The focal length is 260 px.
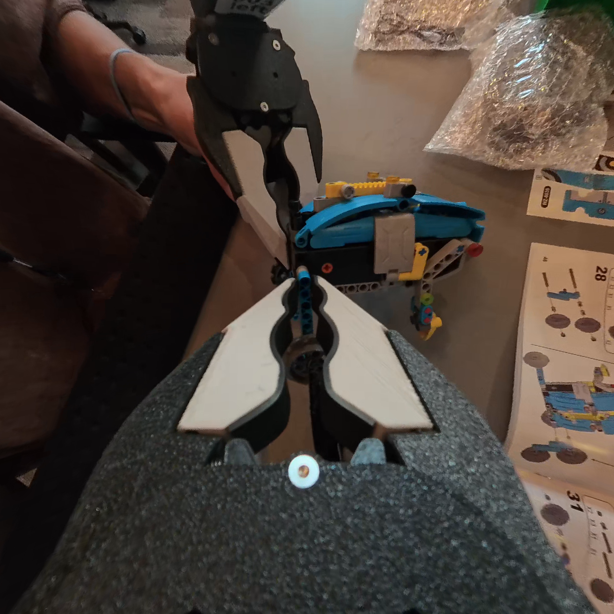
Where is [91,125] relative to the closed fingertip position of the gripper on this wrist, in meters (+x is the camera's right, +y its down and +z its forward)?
(-0.309, -0.246, 0.218)

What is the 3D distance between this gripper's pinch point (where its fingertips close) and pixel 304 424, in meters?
0.15

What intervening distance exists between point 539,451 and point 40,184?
20.36 inches

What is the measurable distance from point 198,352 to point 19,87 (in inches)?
15.87

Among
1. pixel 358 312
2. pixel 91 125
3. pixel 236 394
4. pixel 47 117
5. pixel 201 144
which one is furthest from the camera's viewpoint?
pixel 91 125

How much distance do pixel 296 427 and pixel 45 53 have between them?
0.46 meters

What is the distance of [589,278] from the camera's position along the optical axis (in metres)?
0.21

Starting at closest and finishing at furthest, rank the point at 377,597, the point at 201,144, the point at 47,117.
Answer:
the point at 377,597 < the point at 201,144 < the point at 47,117

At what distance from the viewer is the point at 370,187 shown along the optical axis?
16.1 centimetres

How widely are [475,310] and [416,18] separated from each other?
31.7 cm

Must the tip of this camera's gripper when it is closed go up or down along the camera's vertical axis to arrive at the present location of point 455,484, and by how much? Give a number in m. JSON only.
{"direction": "down", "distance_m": 0.052}

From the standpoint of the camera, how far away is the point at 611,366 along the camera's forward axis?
191 millimetres

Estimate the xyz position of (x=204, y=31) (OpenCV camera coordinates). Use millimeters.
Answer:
(-62, -168, 157)

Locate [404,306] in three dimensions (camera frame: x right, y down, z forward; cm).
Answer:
(9.1, 0.0, 23.9)

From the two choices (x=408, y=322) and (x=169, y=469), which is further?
(x=408, y=322)

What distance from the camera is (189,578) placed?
0.128 feet

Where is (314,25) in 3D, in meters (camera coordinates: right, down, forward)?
(0.009, -0.356, 0.326)

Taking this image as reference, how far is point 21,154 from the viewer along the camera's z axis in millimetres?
255

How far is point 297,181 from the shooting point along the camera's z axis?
0.645 feet

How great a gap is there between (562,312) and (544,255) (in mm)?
51

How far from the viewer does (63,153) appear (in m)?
0.28

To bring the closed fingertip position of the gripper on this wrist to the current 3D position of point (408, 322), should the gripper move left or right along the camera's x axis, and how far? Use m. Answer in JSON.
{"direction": "right", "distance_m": 0.094}

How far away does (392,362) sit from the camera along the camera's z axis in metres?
0.08

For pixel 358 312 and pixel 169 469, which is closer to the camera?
pixel 169 469

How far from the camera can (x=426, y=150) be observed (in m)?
0.25

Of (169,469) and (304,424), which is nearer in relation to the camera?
(169,469)

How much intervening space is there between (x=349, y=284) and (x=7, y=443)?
0.38 meters
